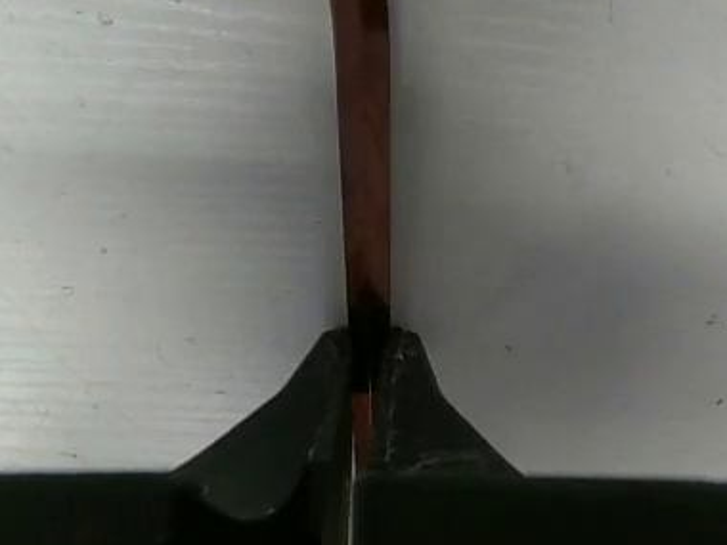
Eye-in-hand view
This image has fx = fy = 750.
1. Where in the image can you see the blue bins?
The camera can't see the blue bins from here.
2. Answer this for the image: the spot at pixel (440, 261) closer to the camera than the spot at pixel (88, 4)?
no
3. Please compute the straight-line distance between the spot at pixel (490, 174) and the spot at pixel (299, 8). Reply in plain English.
Straight line: 4.1 centimetres.
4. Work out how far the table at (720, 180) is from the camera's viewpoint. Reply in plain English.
Looks like 12.4 centimetres.
